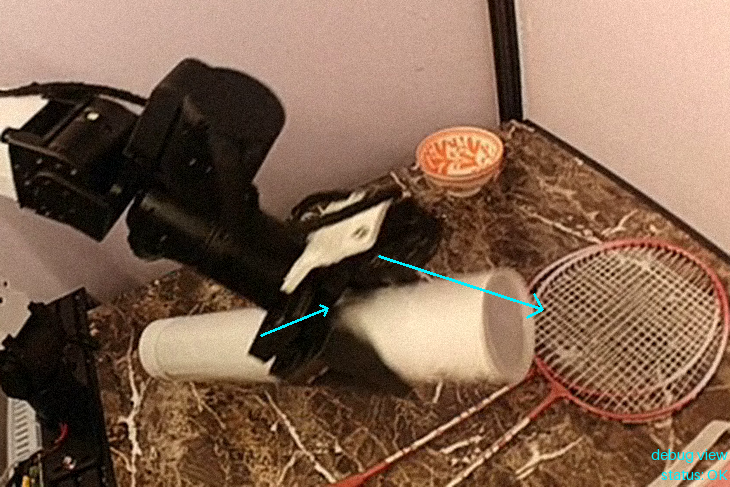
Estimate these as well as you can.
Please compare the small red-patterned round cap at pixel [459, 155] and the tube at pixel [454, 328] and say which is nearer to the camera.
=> the tube
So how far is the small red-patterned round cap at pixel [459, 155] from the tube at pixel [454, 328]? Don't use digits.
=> five hundred thirteen millimetres
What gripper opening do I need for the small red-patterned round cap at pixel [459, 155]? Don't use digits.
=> one hundred fourteen millimetres
